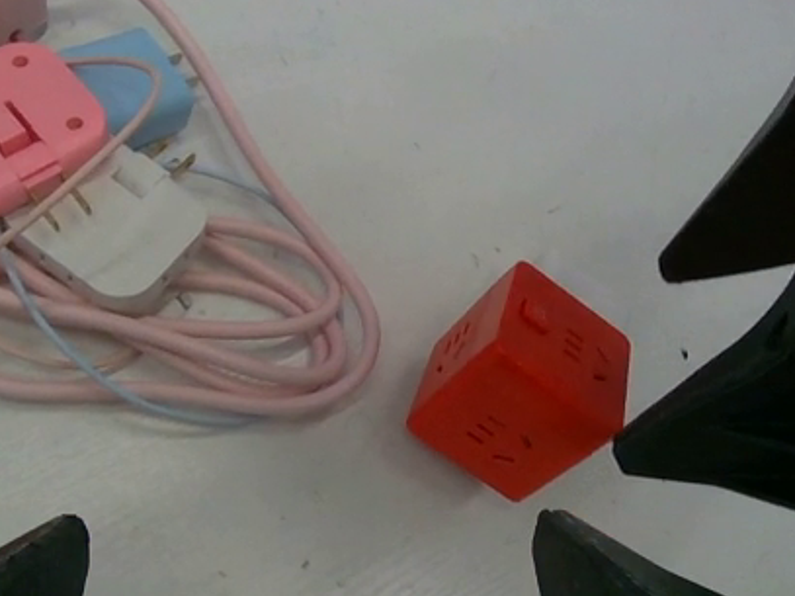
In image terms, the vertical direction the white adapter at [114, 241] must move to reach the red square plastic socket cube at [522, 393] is down.
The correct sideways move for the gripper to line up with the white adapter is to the left.
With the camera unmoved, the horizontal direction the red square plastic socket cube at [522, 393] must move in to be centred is left.
